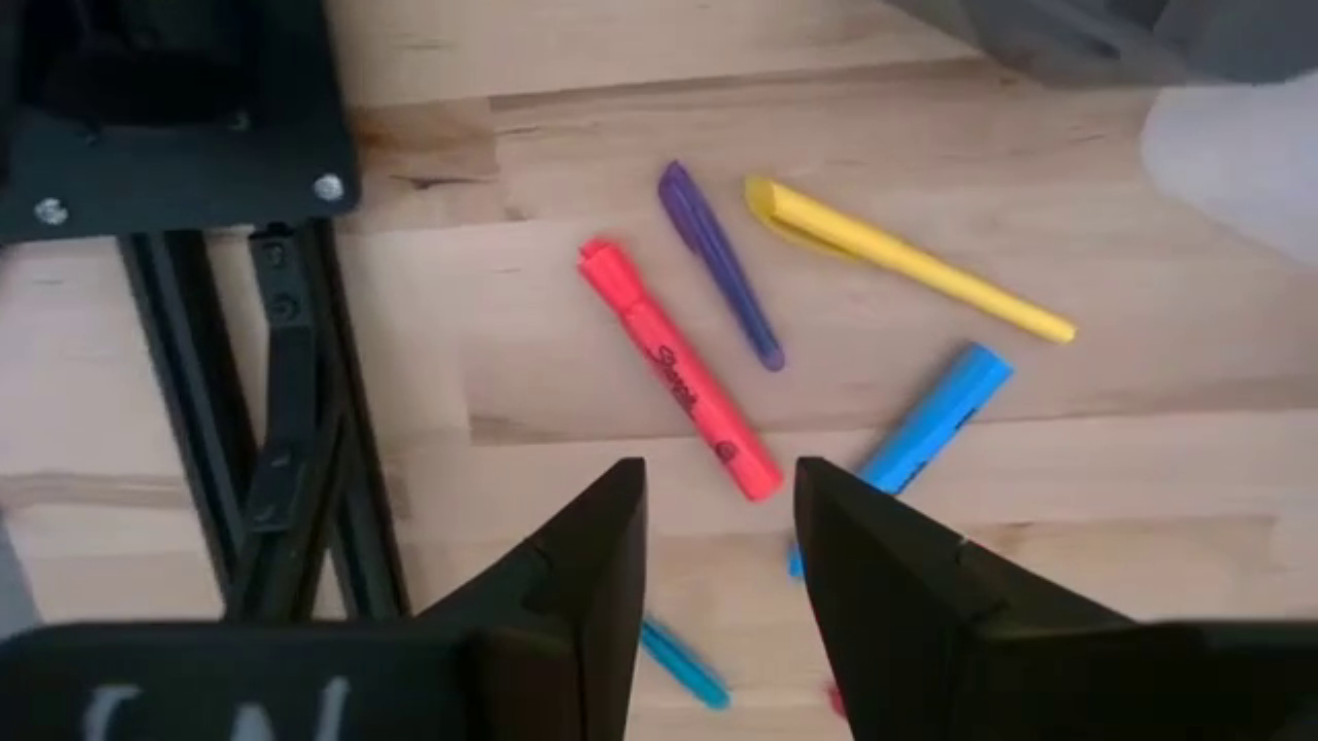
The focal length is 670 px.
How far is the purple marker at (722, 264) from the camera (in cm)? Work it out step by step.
Actual size ≈ 8.7 cm
Endpoints: (664, 172), (784, 361)
Size in pixels = sqrt((784 - 664)^2 + (361 - 172)^2) = 224 px
Depth = focal length * actual size / size in pixels = 670 * 8.7 / 224 = 26.0 cm
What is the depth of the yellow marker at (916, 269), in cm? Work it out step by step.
Actual size ≈ 13.9 cm
Endpoints: (745, 191), (1069, 340)
Size in pixels = sqrt((1069 - 745)^2 + (340 - 191)^2) = 357 px
Depth = focal length * actual size / size in pixels = 670 * 13.9 / 357 = 26.1 cm
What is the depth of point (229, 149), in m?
0.228
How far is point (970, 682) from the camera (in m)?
0.057
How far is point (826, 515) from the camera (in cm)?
9.0
